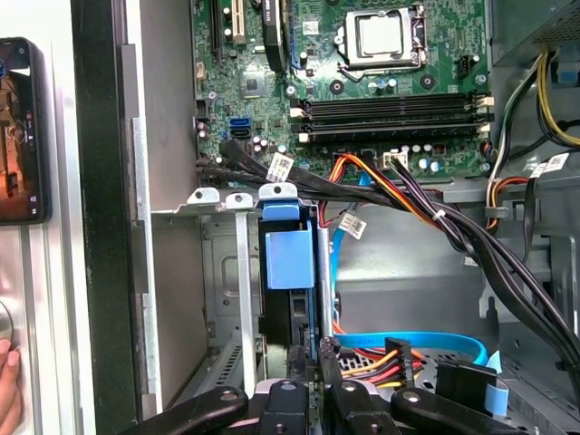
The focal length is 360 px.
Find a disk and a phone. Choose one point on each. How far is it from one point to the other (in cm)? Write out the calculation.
Disk: pixel (287, 264), depth ≈ 16.3 cm
Phone: pixel (21, 132), depth ≈ 31.8 cm
Offset in the image plane ≈ 26.0 cm
Depth offset = 31.8 − 16.3 = 15.5 cm
Straight-line distance = √(offset in the image plane² + depth offset²) = √(26.0² + 15.5²) = 30.3 cm
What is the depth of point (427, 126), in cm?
28.9
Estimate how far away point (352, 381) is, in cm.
11.6
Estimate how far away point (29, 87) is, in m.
0.32
